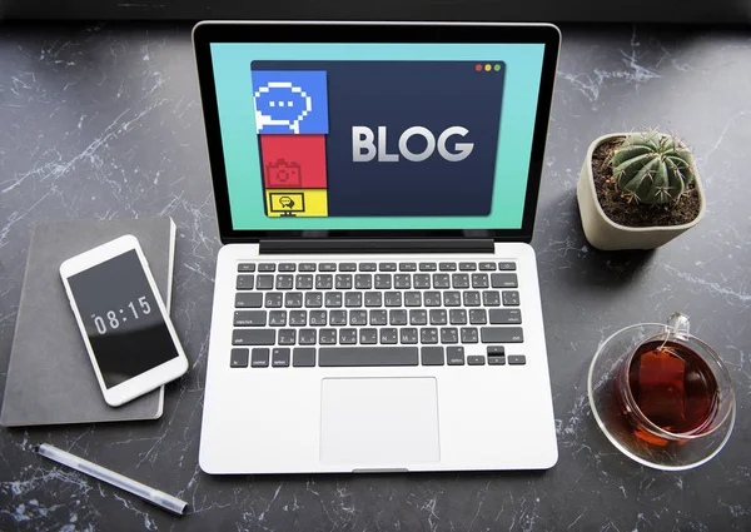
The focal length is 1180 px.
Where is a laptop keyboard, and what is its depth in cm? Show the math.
Location: (376, 314)
Opposite edges: (235, 317), (518, 312)
Size in the image = sqrt((518 - 235)**2 + (317 - 312)**2) = 283 px
Real size ~ 25.8 cm
Depth = focal length * real size / size in the image = 1180 * 25.8 / 283 = 107.6 cm
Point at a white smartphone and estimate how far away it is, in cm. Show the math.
Location: (123, 321)
Opposite edges: (97, 247), (147, 392)
Size in the image = sqrt((147 - 97)**2 + (392 - 247)**2) = 153 px
Real size ~ 14.0 cm
Depth = focal length * real size / size in the image = 1180 * 14.0 / 153 = 108.0 cm
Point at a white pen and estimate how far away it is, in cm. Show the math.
Location: (113, 478)
Opposite edges: (36, 447), (184, 508)
Size in the image = sqrt((184 - 36)**2 + (508 - 447)**2) = 160 px
Real size ~ 14.1 cm
Depth = focal length * real size / size in the image = 1180 * 14.1 / 160 = 104.0 cm
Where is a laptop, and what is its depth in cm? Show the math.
Location: (377, 247)
Opposite edges: (377, 25), (377, 468)
Size in the image = 468 - 25 = 443 px
Real size ~ 39.6 cm
Depth = focal length * real size / size in the image = 1180 * 39.6 / 443 = 105.5 cm
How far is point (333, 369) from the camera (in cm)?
105.6
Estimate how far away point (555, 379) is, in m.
1.086
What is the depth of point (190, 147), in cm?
119.0
